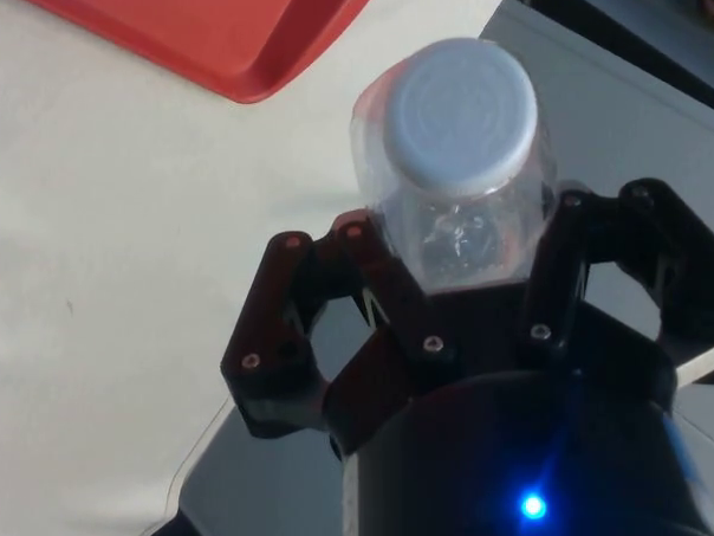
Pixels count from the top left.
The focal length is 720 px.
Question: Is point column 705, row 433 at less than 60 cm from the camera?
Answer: No.

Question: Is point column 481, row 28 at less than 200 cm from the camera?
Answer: Yes.

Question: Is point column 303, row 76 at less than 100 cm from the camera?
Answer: Yes.

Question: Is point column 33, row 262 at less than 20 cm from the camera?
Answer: No.

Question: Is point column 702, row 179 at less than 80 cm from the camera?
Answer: No.

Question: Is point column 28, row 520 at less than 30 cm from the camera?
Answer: No.

